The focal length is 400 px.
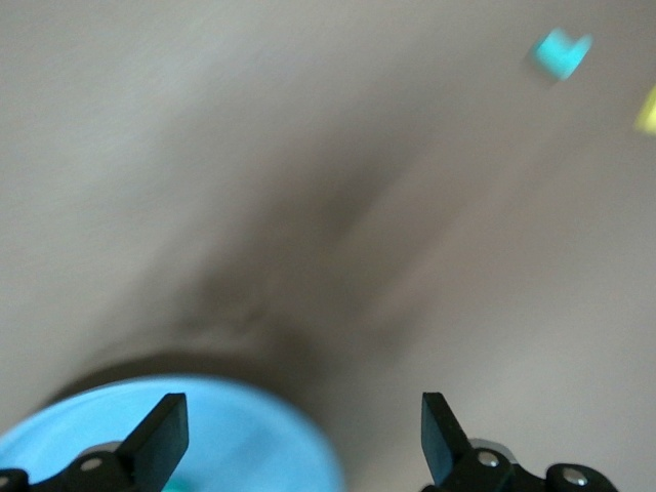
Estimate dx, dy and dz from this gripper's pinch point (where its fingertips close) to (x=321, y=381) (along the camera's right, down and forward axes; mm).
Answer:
(4, 18, 77)

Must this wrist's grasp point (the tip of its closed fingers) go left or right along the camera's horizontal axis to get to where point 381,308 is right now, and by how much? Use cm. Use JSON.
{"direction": "right", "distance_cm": 4.0}

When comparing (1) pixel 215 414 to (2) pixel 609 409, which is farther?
(2) pixel 609 409

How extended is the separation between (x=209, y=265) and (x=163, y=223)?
0.031 m

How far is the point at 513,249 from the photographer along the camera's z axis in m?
0.244

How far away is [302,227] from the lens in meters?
0.212

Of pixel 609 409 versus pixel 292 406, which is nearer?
pixel 292 406

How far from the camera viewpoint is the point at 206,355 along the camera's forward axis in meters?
0.220

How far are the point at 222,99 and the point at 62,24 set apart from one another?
0.227 ft

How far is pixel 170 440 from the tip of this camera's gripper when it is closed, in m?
0.054

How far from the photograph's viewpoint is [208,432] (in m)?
0.226

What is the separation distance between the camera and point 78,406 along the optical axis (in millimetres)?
196

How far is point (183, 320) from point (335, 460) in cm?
14.0

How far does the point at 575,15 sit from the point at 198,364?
0.278 meters

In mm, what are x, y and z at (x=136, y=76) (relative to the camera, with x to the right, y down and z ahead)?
(-87, -78, 175)

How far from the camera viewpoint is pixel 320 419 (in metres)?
0.250

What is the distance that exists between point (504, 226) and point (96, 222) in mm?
222

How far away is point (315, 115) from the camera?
0.197 metres

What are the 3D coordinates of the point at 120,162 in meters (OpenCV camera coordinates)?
(-0.098, -0.041, 0.184)

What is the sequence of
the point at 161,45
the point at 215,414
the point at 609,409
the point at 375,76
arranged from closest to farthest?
the point at 161,45, the point at 375,76, the point at 215,414, the point at 609,409

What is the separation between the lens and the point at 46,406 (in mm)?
210

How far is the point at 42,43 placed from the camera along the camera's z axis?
16.5 cm

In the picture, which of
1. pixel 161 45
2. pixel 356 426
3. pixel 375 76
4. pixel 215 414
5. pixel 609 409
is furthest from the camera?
pixel 609 409

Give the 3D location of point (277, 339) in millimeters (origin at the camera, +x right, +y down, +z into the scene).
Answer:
(-31, 51, 227)

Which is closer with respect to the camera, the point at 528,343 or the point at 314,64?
the point at 314,64

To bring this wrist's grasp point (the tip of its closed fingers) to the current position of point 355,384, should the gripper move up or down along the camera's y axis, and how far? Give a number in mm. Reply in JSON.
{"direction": "down", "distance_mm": 22}

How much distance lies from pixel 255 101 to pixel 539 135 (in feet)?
0.525
